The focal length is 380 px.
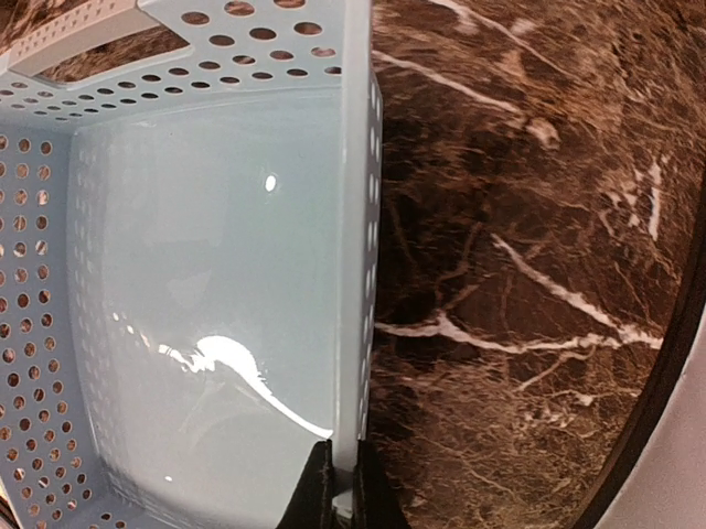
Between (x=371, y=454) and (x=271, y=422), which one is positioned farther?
(x=271, y=422)

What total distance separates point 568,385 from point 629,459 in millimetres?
78

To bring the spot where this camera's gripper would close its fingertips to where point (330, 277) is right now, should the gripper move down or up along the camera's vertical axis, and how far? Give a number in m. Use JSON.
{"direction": "up", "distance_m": 0.047}

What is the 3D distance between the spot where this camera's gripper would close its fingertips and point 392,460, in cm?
10.2

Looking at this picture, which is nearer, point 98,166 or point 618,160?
point 618,160

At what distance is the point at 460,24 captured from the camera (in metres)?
0.152

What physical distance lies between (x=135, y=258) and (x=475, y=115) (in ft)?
0.611

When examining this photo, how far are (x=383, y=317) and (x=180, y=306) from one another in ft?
0.335

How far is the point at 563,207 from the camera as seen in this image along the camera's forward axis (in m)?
0.154

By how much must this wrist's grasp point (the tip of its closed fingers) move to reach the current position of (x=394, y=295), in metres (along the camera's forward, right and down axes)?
(0.077, 0.023, -0.038)

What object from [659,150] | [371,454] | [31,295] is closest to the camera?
[371,454]

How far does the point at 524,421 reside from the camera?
0.166m

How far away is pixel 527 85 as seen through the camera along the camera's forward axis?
15.0 cm

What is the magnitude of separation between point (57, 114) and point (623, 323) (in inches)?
12.45

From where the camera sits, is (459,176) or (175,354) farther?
(175,354)

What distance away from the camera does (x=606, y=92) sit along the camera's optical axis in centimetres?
14.3

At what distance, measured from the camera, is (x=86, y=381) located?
20.1 cm

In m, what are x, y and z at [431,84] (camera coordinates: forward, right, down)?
(0.158, 0.041, -0.084)

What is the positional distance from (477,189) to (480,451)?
0.132m

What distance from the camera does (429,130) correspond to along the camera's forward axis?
160mm

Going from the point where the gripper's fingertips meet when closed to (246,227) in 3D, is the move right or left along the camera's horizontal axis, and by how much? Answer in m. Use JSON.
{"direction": "left", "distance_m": 0.044}

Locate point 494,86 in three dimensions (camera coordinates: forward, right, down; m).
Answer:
(0.153, 0.071, -0.083)

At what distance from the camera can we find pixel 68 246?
191 millimetres

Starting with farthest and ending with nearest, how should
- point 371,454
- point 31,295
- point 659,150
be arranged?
point 31,295, point 659,150, point 371,454

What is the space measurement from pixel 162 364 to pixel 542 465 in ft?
0.709

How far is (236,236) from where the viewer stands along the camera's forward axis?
17.0cm

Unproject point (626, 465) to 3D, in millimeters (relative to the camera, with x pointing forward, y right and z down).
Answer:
(159, 169, 119)
